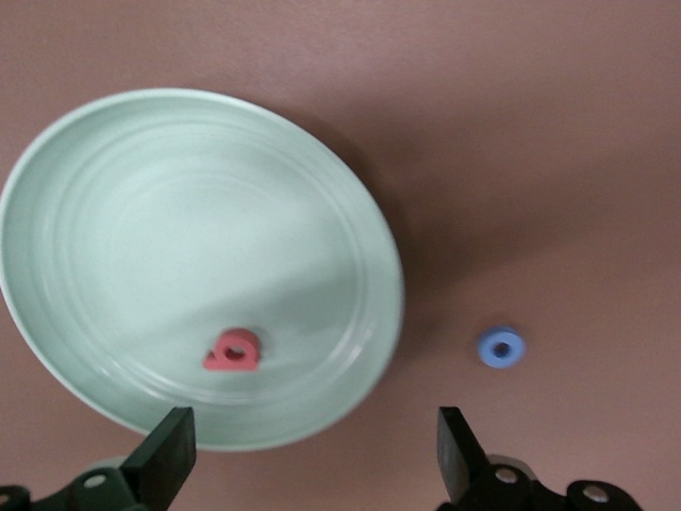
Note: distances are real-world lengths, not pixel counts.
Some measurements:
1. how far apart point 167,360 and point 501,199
8.1 in.
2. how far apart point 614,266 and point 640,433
5.0 in.
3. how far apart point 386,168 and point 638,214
5.2 in.
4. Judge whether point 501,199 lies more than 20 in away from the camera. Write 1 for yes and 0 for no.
0
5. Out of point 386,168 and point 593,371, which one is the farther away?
Point 593,371.
